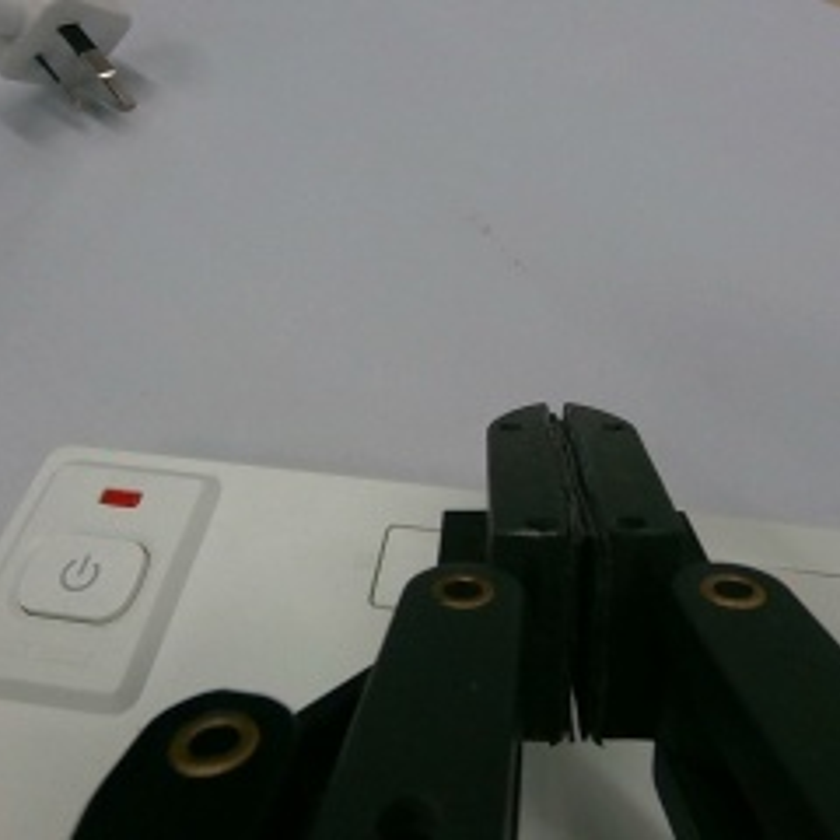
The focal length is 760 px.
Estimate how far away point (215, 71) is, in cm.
25.1
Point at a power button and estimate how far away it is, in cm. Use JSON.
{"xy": [85, 568], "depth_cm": 11.4}
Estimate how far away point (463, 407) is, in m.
0.164
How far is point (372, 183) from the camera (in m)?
0.212
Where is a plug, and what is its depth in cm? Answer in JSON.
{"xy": [43, 40], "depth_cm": 21.3}
